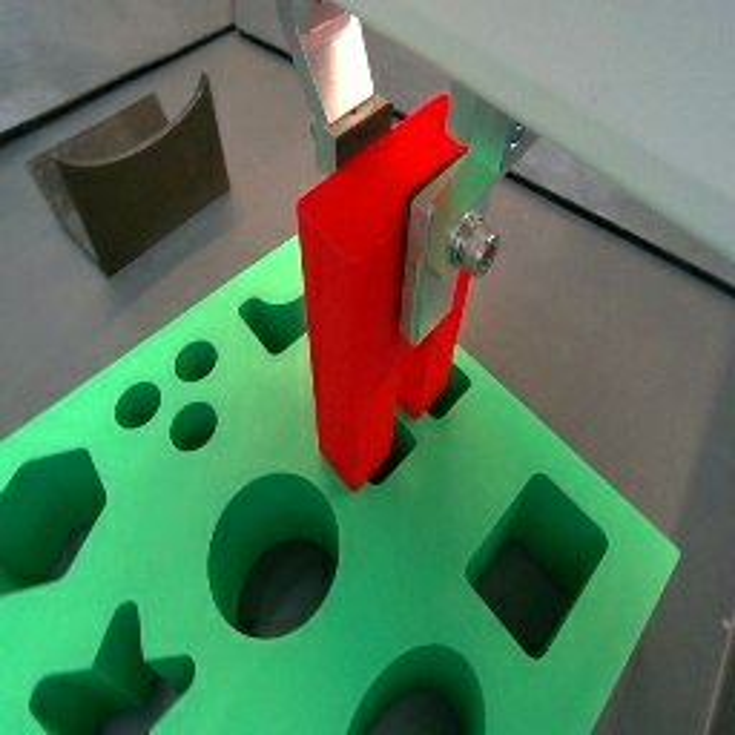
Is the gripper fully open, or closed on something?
Closed on a piece
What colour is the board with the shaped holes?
Bright green
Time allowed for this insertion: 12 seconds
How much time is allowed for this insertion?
12 seconds
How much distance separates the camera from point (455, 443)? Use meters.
It's roughly 0.203 m from the lens.
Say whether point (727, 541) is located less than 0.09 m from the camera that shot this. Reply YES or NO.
NO
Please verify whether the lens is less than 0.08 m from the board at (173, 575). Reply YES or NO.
NO
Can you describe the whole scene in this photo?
A robot gripper and a red piece are over a thick board with holes of many shapes, including round, star-like and square ones. A dark piece with a curved, scooped top sits on the grey surface behind the board.
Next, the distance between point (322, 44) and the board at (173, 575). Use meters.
Roughly 0.152 m.
